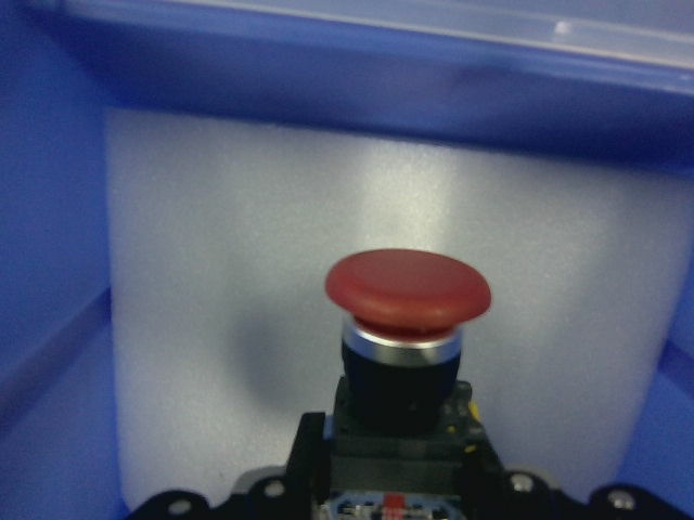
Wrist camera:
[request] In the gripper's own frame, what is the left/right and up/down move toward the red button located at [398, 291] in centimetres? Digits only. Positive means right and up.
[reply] 0.1, 5.2
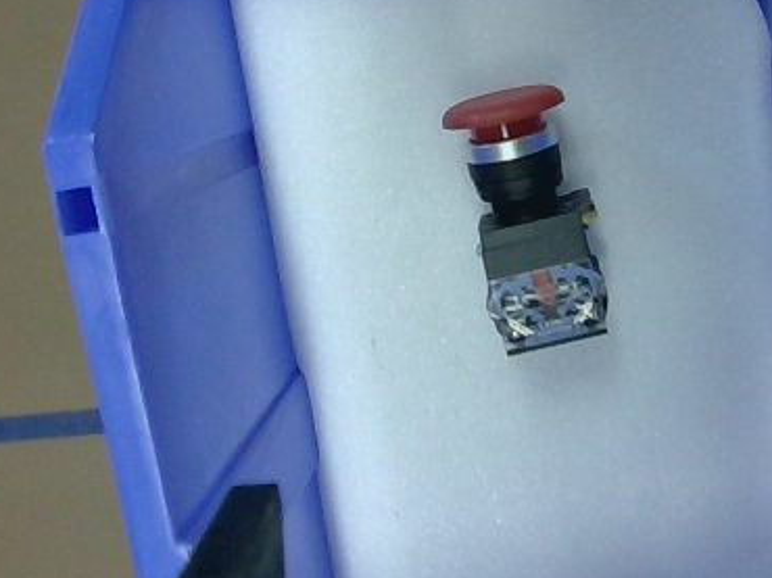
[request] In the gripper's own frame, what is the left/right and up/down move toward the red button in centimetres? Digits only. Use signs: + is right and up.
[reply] -1.6, 5.5
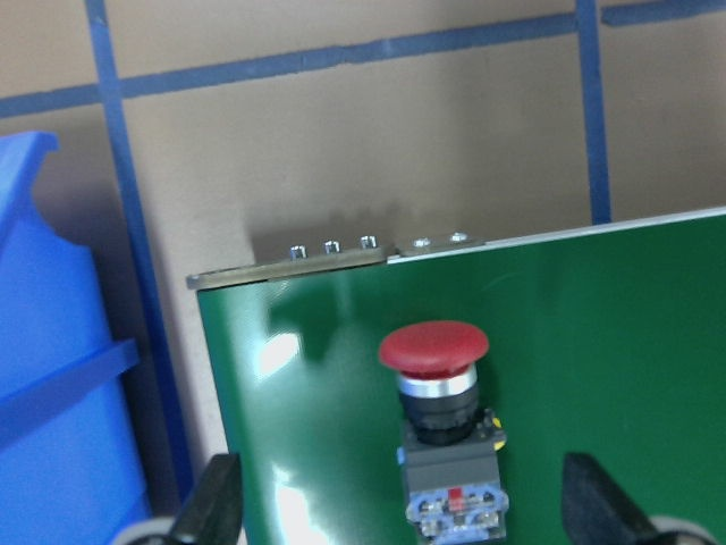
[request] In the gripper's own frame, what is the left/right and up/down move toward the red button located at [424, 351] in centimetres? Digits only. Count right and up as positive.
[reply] 1.0, 2.3
